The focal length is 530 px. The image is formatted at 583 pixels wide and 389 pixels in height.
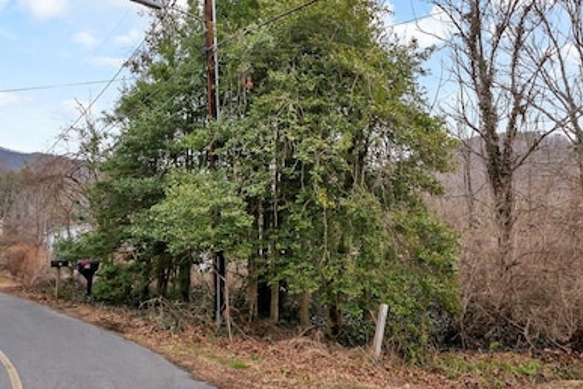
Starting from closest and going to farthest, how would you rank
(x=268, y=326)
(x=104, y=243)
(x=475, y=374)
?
(x=475, y=374) < (x=268, y=326) < (x=104, y=243)

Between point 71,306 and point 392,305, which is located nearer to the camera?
point 392,305

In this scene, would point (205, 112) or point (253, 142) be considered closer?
point (253, 142)

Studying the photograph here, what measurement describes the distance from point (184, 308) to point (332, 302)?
11.9 ft

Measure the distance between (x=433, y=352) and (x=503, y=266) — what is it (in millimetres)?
2507

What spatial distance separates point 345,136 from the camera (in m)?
9.51

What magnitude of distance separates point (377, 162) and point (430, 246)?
1.91 m

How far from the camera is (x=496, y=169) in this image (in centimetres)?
1422

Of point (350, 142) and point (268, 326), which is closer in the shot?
point (350, 142)

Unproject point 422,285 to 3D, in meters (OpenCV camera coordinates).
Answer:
(2.51, 1.74, 10.07)

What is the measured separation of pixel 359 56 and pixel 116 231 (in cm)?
862

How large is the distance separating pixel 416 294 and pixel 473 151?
5619 millimetres

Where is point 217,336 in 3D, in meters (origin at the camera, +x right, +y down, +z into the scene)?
(-1.44, 2.80, 10.70)

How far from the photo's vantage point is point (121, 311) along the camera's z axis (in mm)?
14379

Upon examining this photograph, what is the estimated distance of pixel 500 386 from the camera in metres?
8.48

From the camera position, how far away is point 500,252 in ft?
37.3

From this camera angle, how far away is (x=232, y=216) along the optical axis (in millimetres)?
9746

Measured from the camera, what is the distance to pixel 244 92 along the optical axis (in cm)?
1081

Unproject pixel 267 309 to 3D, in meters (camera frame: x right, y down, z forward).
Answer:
(-0.57, 2.78, 13.01)

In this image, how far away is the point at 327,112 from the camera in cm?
1012

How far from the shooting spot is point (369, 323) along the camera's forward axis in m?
11.0

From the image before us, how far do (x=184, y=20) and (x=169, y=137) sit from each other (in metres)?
3.34

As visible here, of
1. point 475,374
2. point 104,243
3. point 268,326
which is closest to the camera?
point 475,374
